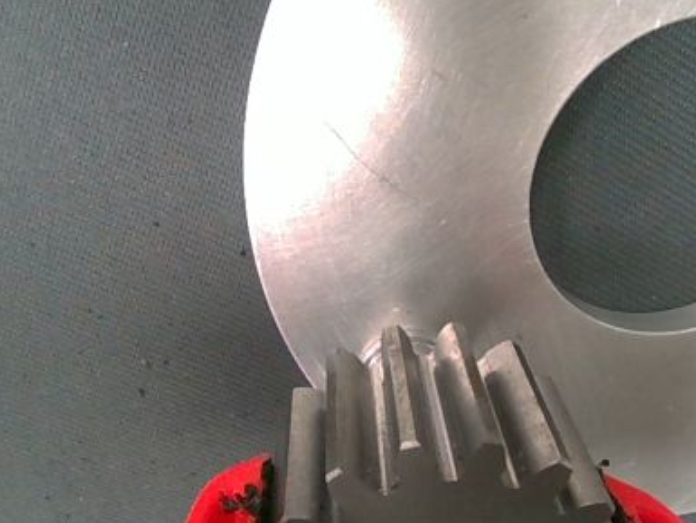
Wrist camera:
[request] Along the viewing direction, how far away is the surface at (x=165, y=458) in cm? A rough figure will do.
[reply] 14cm.
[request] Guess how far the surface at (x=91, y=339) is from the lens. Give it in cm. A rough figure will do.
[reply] 13cm.
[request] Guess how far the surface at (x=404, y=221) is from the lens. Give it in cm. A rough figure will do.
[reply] 11cm.
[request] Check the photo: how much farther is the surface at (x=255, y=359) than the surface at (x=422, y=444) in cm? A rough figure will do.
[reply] 5cm.
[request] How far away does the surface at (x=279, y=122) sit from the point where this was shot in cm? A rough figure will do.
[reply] 11cm.
